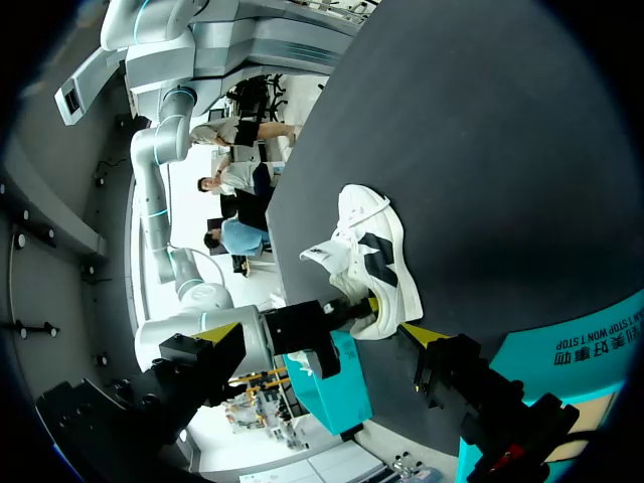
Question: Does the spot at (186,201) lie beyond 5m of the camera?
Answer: nope

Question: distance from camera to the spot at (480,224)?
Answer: 22.0cm

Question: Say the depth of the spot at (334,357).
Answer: 25.6cm

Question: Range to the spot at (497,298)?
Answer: 20.1cm

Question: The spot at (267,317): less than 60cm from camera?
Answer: yep

